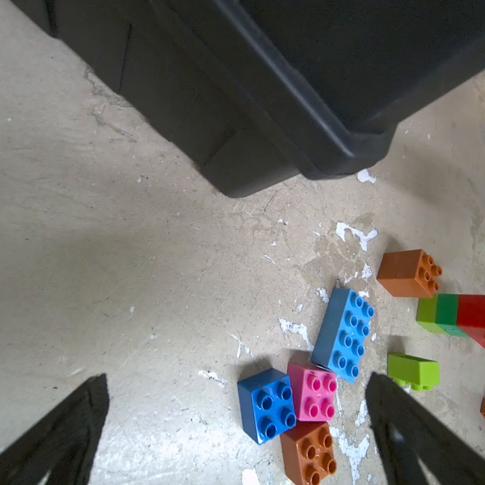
<question>Would the orange-brown brick @ (409, 271) have to move rightward in the image to sit directly above or below the pink square @ (315, 384)?</question>
<answer>no</answer>
<question>Imagine wiping the image blank with a sideways stroke beginning at the right border. Does the blue square @ (339, 351) vanish ahead of the centre point?</question>
<answer>yes</answer>
<question>If the camera pans right, will the orange-brown brick @ (409, 271) drift toward the middle of the frame?</question>
<answer>yes</answer>
<question>Scanning this image left to right, as in English, would you reach the blue square @ (339, 351) after or before the centre?</question>
<answer>after</answer>
<question>A caption banner slides in from one edge of the photo. From which edge, bottom or top, must it come to cover the blue square @ (339, 351) before the orange-brown brick @ (409, 271)?</question>
<answer>bottom</answer>
